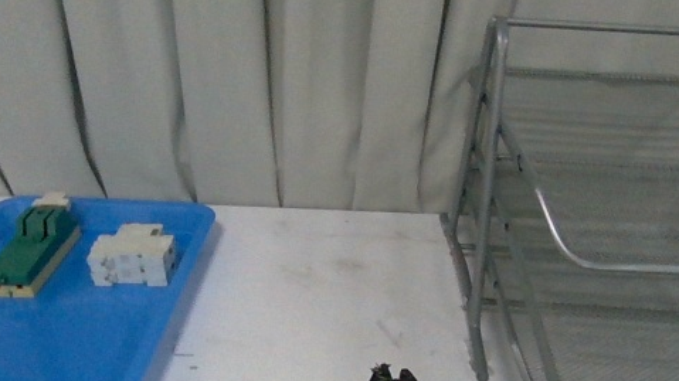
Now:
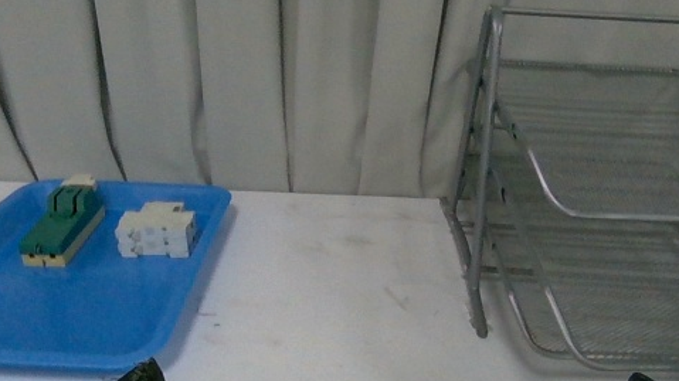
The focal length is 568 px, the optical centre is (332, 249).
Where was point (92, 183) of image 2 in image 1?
[66, 202]
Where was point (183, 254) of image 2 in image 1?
[161, 282]
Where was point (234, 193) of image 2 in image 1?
[220, 209]
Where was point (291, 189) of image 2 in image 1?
[281, 203]
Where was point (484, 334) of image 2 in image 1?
[484, 379]
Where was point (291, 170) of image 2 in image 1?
[280, 184]
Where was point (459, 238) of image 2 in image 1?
[459, 262]
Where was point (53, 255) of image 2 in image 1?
[19, 286]
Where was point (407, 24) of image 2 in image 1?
[404, 32]
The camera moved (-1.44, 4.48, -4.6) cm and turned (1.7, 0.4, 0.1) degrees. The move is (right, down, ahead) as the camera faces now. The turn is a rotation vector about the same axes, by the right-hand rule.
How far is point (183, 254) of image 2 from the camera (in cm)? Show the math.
Match in image 1: (161, 282)
Lens distortion: small
Corrected for the turn = (161, 282) rotated by (-1.7, -0.4, -0.1) degrees = (156, 299)
Parallax in y = 299 − 254 = 45 px
Pixels from centre = 299 − 249 = 50 px
Depth = (focal length × move down − pixels from centre × move ahead) / parallax = (568 × 4.48 − 50 × (-4.6)) / 45 = (2544.64 − (-230)) / 45 = 2774.64 / 45 = 61.7 cm
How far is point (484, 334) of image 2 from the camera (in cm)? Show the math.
Match in image 1: (484, 379)
Lens distortion: small
Corrected for the turn = (484, 379) rotated by (-1.7, -0.4, -0.1) degrees = (481, 396)
Parallax in y = 396 − 334 = 62 px
Pixels from centre = 396 − 249 = 147 px
Depth = (focal length × move down − pixels from centre × move ahead) / parallax = (568 × 4.48 − 147 × (-4.6)) / 62 = (2544.64 − (-676.2)) / 62 = 3220.84 / 62 = 51.9 cm
